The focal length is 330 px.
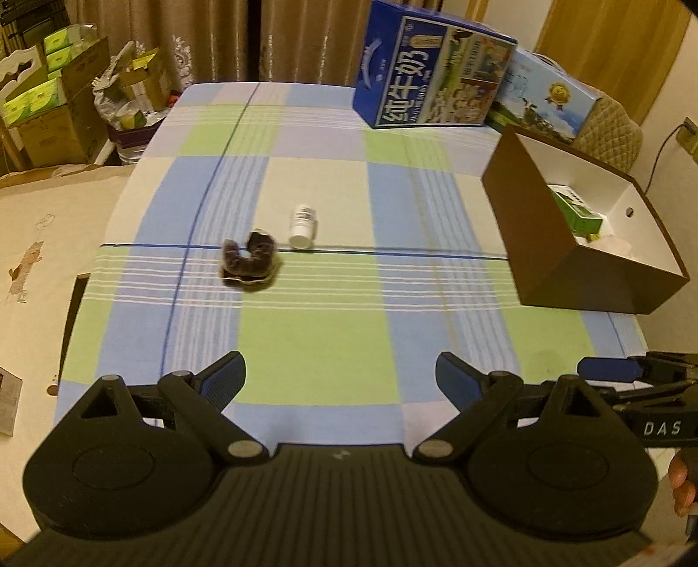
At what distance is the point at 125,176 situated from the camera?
775mm

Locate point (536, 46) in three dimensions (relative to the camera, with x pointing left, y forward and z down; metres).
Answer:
(-0.462, 0.519, -0.544)

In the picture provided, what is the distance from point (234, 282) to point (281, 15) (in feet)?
4.540

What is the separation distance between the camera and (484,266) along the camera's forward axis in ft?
1.285

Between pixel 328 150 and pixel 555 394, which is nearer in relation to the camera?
pixel 555 394

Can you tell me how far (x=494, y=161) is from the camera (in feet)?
1.475

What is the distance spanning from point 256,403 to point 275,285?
4.93 inches

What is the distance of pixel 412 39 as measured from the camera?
0.394 meters

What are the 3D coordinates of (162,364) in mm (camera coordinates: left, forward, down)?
(167, 265, 82)

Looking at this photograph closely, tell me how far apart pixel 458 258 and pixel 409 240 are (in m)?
0.067

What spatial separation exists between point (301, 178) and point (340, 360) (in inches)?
10.16

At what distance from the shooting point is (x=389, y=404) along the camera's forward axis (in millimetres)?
277

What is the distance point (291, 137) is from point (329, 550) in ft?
1.734

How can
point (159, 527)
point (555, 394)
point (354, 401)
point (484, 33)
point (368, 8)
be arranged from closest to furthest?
point (159, 527) < point (555, 394) < point (354, 401) < point (484, 33) < point (368, 8)

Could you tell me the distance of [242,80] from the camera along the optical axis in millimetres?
1307

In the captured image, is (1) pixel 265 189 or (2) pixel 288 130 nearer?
(1) pixel 265 189

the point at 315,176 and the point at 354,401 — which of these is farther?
the point at 315,176

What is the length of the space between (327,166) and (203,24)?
133.5 centimetres

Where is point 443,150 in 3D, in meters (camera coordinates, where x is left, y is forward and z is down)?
(-0.183, 0.532, -0.227)

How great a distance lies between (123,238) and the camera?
0.336 m

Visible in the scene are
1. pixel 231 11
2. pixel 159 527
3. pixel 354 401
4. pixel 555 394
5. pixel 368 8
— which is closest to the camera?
pixel 159 527

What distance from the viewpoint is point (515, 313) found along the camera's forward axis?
1.166 feet

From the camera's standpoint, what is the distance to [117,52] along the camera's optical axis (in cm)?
102.2
